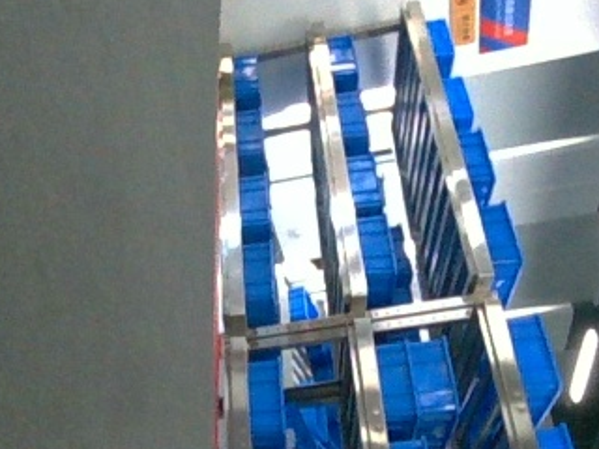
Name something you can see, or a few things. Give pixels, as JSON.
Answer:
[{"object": "steel shelf rack", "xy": [356, 322]}]

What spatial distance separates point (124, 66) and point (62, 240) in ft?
0.84

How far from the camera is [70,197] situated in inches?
18.75

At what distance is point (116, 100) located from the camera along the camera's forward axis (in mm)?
625

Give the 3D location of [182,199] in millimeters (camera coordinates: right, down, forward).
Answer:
(-122, -25, 792)

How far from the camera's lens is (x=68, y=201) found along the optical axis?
0.47 metres

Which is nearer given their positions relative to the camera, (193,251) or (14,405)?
(14,405)

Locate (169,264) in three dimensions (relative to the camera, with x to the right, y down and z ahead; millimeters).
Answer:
(-122, 38, 700)

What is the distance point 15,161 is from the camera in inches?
15.92

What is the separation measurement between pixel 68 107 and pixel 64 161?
0.145ft

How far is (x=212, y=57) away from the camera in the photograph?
1.07m

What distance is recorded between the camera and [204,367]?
0.77 meters

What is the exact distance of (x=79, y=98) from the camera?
0.53 metres

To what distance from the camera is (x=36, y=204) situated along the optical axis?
422 millimetres

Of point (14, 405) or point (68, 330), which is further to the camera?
point (68, 330)

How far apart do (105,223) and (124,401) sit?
12.9 centimetres

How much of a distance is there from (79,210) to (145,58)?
27.9 cm

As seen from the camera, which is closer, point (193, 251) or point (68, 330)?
point (68, 330)
